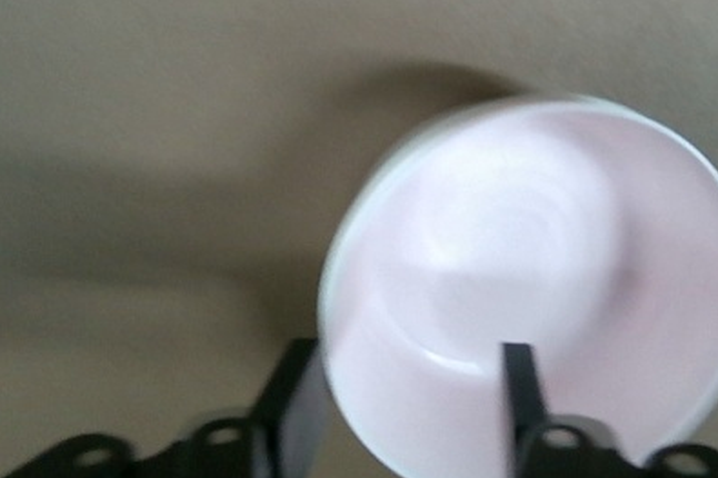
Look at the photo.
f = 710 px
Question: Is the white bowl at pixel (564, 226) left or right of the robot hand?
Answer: Right

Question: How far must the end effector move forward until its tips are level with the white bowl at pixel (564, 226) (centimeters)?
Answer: 6.1cm

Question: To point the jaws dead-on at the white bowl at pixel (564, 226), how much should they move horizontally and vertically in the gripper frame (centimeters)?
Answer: Right by 4.5cm, then up by 3.1cm

